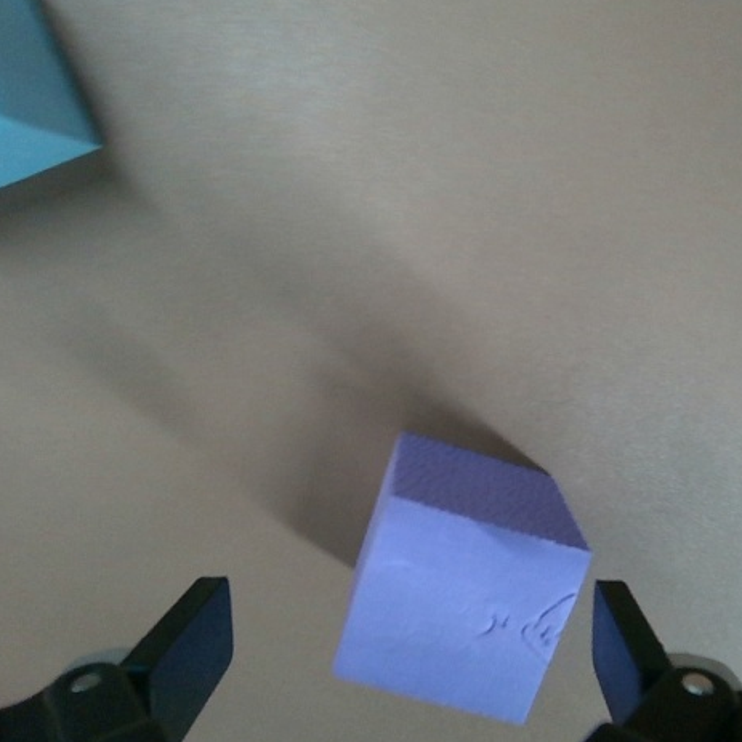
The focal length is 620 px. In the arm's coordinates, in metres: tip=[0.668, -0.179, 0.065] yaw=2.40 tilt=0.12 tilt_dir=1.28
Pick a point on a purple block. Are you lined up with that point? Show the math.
Purple block: pixel (475, 556)
Spot straight below the gripper: (411, 592)
Gap right in the image ≈ 0.017 m
Gap up in the image ≈ 0.011 m
Image right, in the arm's axes = (cos(yaw), sin(yaw)) = (cos(2.40), sin(2.40)) = (-0.737, 0.675)
Image up, in the arm's axes = (-sin(yaw), cos(yaw)) = (-0.675, -0.737)
Move = gap right · image right + gap up · image up = 0.017 · (-0.737, 0.675) + 0.011 · (-0.675, -0.737) = (-0.020, 0.003) m
Target = tip + move = (0.668, -0.179) + (-0.020, 0.003) = (0.648, -0.176) m
Length of the move = √((-0.020)² + 0.003²) = 0.02022 m
Lined up (within 0.02 m)? 0.02022 ≥ 0.02, so no
